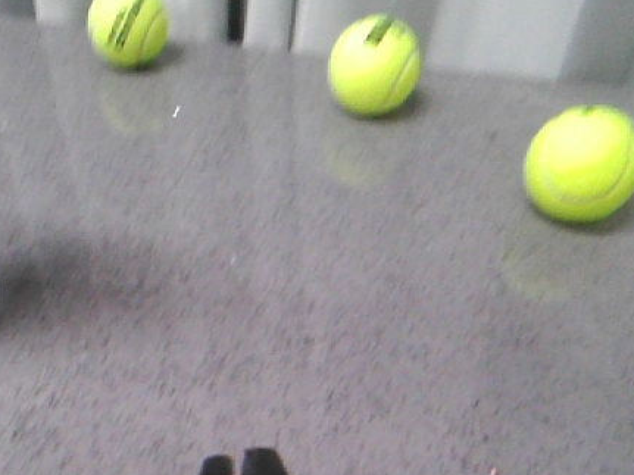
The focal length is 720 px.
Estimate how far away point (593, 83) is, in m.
0.627
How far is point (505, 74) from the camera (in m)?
0.630
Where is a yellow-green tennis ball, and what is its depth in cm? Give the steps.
Position in the image: (586, 158)
Edge pixels: (586, 106), (586, 221)
Apparent size = 221 - 106 = 115 px
Physical size ≈ 6.7 cm
Depth = focal length * physical size / apparent size = 720 * 6.7 / 115 = 41.9 cm
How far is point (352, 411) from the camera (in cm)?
34.4
